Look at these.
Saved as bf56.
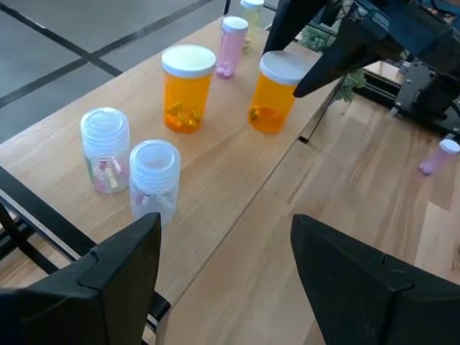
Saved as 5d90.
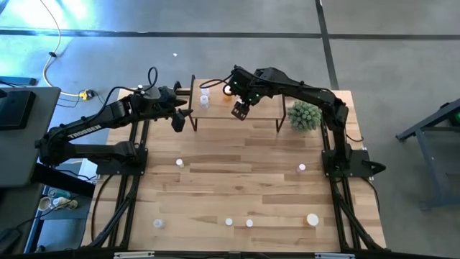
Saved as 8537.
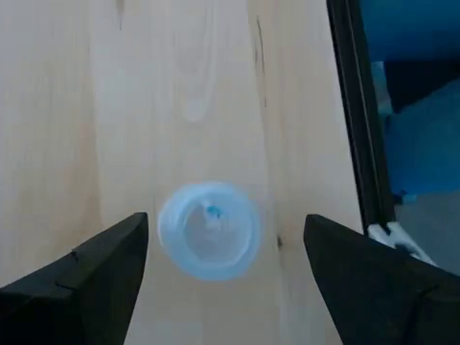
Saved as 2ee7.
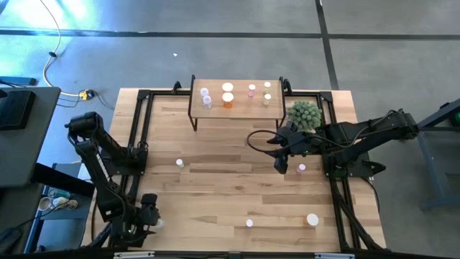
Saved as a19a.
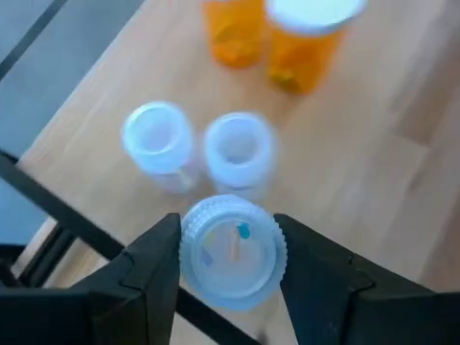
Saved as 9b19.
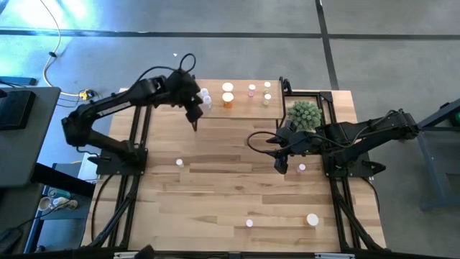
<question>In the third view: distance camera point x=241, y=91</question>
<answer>19.0 centimetres</answer>
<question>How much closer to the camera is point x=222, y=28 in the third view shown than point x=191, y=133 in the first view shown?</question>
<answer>11.0 centimetres</answer>
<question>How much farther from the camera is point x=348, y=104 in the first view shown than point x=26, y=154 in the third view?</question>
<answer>49.5 centimetres</answer>
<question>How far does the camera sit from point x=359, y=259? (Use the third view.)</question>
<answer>7.8 centimetres</answer>
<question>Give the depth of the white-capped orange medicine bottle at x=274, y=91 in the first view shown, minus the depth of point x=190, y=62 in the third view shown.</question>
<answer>10.1 centimetres</answer>
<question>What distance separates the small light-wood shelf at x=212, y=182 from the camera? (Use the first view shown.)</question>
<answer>26.9 centimetres</answer>
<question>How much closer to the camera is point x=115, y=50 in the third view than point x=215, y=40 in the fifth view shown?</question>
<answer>3.7 centimetres</answer>
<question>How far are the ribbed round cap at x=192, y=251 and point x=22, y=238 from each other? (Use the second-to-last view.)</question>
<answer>137.6 centimetres</answer>
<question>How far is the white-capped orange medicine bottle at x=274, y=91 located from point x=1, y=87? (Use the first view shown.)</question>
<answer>203.2 centimetres</answer>
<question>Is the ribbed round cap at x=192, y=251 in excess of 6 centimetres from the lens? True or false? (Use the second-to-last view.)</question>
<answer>True</answer>
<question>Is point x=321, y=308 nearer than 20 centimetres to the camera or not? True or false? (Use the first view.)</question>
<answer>True</answer>
